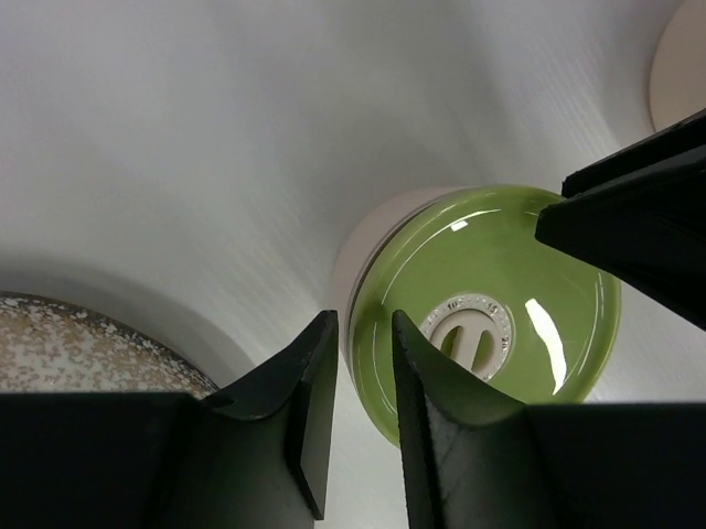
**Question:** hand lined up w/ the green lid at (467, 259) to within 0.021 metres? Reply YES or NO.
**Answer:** NO

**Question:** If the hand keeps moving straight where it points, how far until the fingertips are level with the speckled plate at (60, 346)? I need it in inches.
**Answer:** approximately 0.6 inches

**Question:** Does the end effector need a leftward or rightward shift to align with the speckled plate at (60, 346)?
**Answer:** left

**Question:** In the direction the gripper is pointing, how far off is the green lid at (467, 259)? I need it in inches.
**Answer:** approximately 0.8 inches

